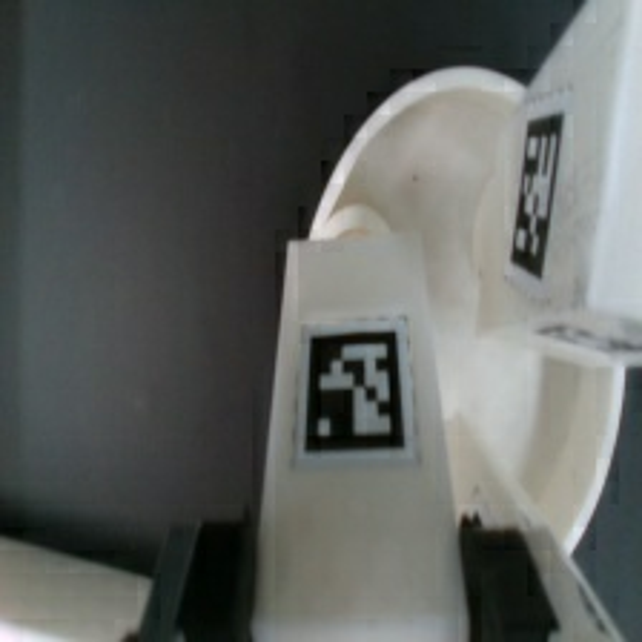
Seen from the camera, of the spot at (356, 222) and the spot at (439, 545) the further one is the spot at (356, 222).
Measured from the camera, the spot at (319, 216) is 16.1 cm away.
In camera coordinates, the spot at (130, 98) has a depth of 16.8 cm.
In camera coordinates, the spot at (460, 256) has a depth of 16.8 cm.
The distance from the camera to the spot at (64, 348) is 18.0 cm.
